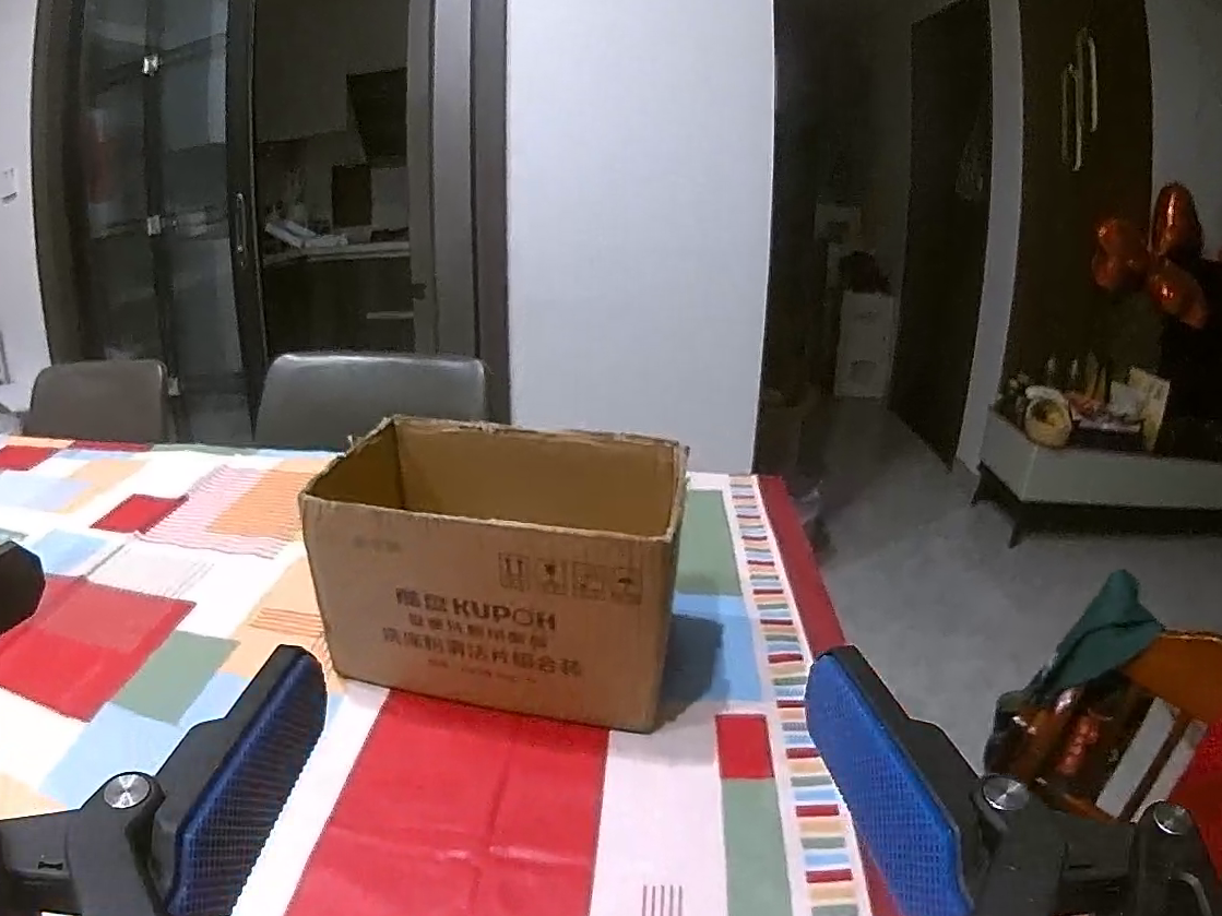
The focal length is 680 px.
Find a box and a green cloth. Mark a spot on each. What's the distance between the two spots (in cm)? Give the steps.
Box: at (498, 567), depth ~ 38.3 cm
Green cloth: at (1116, 626), depth ~ 39.0 cm
Offset across the image ~ 48.1 cm
Depth offset = 39.0 - 38.3 = 0.7 cm
Total distance = sqrt(offset across the image**2 + depth offset**2) = sqrt(48.1**2 + 0.7**2) = 48.1 cm
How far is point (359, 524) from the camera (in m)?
0.394
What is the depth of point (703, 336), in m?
1.518
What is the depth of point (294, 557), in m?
0.622
